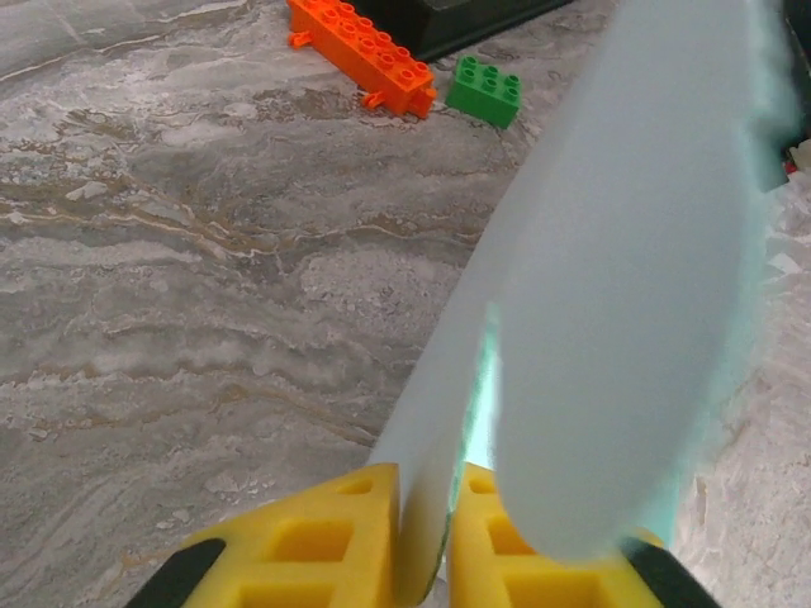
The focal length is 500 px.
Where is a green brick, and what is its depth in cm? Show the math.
Pixel: (484, 91)
Opposite edges: (454, 78), (518, 106)
Apparent size = sqrt((518 - 454)^2 + (106 - 78)^2) = 70 px
Physical size ≈ 4.7 cm
Depth = focal length * physical size / apparent size = 500 * 4.7 / 70 = 33.6 cm
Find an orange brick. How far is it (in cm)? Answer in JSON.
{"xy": [361, 52], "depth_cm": 30.7}
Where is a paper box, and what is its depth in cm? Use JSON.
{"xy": [634, 255], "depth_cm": 5.7}
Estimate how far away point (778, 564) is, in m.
0.236
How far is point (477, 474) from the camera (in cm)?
8.2
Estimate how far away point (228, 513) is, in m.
0.173
